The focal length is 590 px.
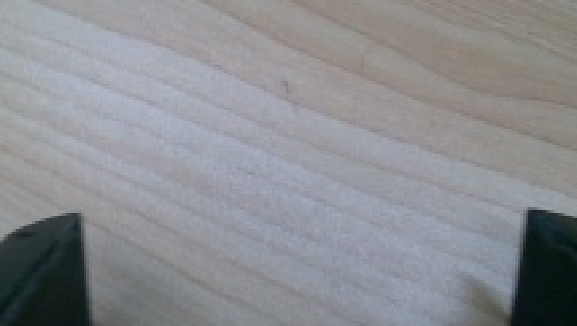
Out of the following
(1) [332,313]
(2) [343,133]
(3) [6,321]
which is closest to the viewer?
(3) [6,321]

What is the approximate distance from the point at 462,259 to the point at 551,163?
0.099ft

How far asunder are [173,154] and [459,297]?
0.062 meters

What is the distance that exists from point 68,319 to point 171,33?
7.8cm

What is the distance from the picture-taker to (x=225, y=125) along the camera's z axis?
0.123m

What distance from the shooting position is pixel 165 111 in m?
0.125

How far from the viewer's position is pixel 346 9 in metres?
0.142

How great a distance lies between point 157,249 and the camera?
10.8 cm

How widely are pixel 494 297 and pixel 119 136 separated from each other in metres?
0.080

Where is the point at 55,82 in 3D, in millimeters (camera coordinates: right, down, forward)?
(-51, -18, 127)

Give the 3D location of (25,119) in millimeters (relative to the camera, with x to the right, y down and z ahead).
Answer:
(-56, -9, 122)

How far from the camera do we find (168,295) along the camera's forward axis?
10.4 centimetres

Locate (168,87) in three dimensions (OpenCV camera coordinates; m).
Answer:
(-0.026, -0.016, 0.128)

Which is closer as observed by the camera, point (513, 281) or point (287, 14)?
point (513, 281)

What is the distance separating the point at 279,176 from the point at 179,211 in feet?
0.069

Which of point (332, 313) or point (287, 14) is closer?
point (332, 313)

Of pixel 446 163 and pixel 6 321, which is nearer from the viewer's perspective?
pixel 6 321

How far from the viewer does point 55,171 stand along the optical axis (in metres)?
0.116

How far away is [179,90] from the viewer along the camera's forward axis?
0.419 feet

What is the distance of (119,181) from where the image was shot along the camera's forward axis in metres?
0.115

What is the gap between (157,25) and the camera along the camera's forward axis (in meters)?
0.137

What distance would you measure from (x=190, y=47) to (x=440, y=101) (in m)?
0.057

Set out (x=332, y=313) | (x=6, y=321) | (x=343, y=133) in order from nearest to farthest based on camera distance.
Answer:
(x=6, y=321)
(x=332, y=313)
(x=343, y=133)
